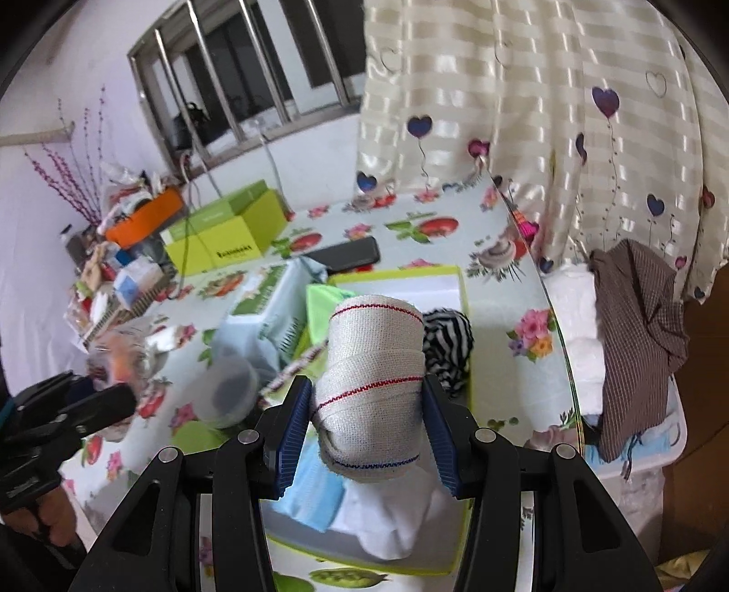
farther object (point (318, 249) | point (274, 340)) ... Point (318, 249).
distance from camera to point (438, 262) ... 363 millimetres.
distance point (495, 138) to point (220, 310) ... 556 millimetres.
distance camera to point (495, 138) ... 382 millimetres.
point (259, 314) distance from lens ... 269 millimetres.
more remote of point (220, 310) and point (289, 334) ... Point (220, 310).
